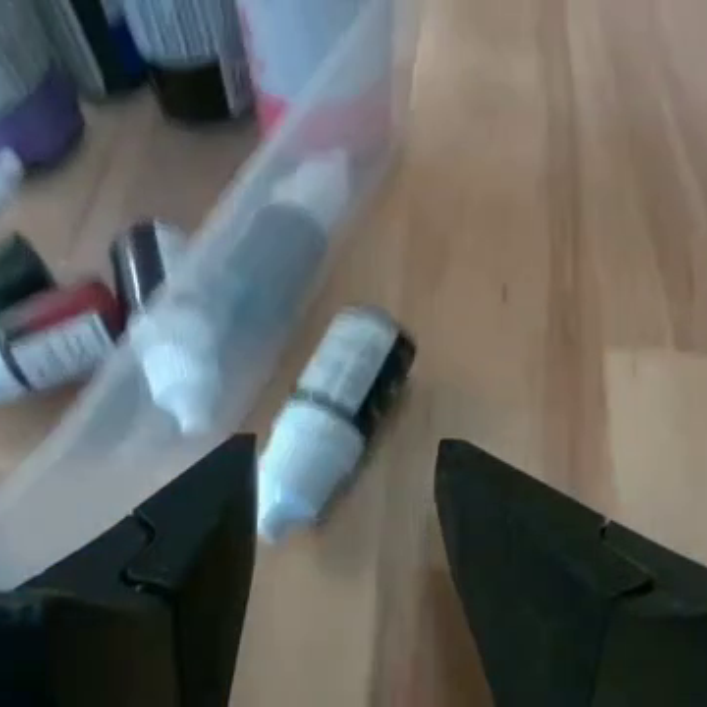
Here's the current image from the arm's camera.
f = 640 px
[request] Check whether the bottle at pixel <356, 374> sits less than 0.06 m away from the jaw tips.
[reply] yes
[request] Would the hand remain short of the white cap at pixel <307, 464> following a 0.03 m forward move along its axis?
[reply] no
